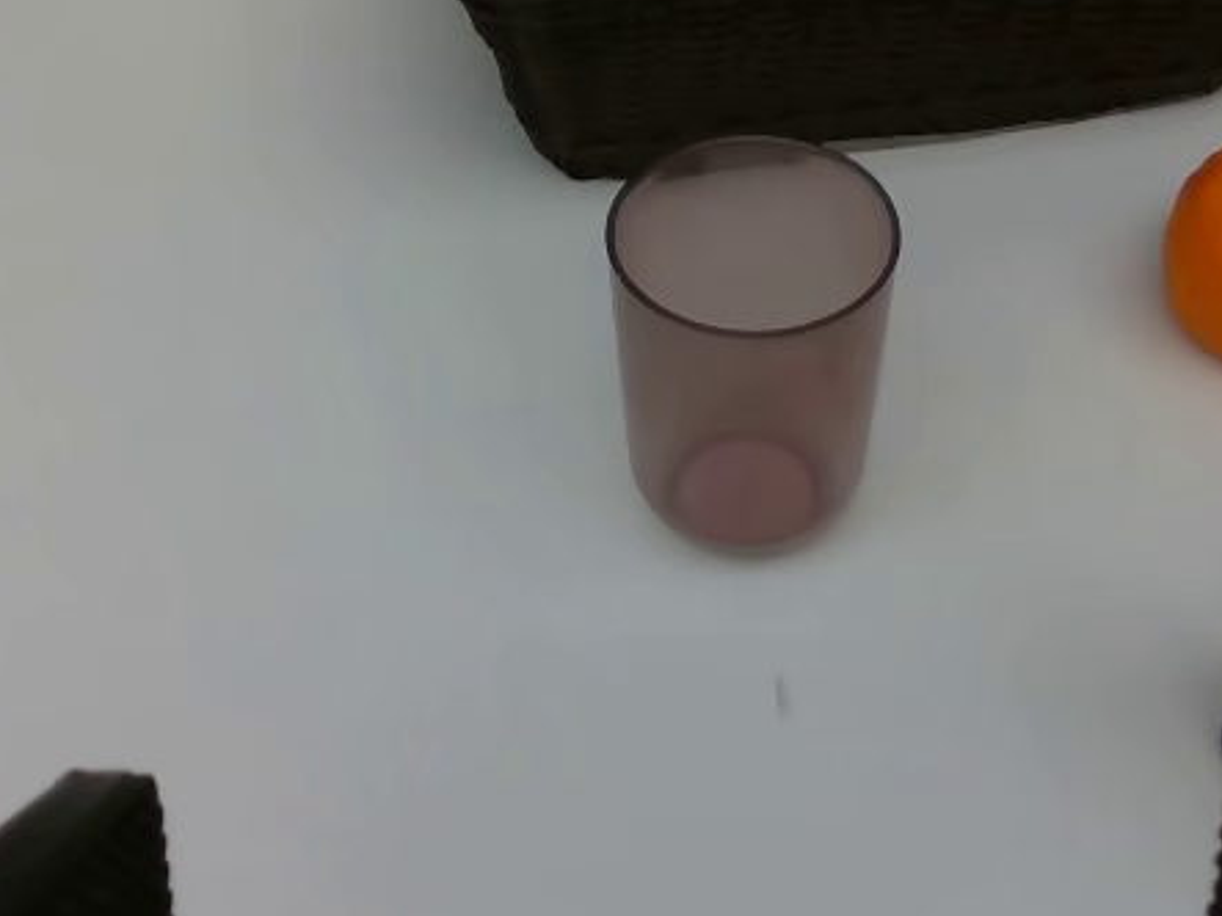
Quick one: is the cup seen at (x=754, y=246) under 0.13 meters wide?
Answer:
Yes.
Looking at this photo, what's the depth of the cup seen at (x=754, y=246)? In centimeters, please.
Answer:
Roughly 42.8 centimeters from the viewpoint.
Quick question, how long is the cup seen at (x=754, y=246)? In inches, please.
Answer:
I'd guess 4.3 inches.
